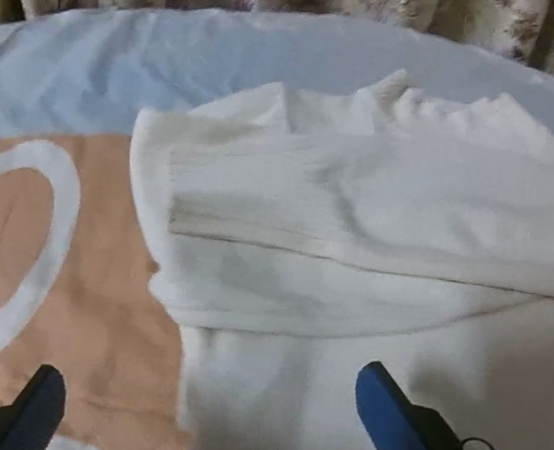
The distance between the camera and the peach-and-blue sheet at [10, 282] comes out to 6.6 in.
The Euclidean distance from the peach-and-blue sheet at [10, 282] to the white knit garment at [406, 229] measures 8.0 in.
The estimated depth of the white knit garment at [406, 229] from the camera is 8.1 in.
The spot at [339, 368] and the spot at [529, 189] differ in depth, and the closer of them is the spot at [339, 368].
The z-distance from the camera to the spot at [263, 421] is 5.4 in.
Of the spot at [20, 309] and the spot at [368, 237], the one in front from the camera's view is the spot at [20, 309].
